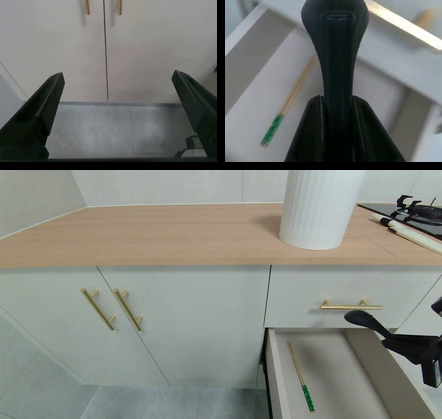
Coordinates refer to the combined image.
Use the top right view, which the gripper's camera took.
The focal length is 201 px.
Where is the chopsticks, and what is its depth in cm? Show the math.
Pixel: (283, 110)
Edges: (263, 146), (314, 57)
Apparent size = √((314 - 263)² + (146 - 57)²) = 103 px
True size ≈ 23.4 cm
Depth = focal length · true size / apparent size = 201 · 23.4 / 103 = 45.7 cm
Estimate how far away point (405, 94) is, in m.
0.490
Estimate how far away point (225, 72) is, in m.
0.328
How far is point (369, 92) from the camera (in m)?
0.490
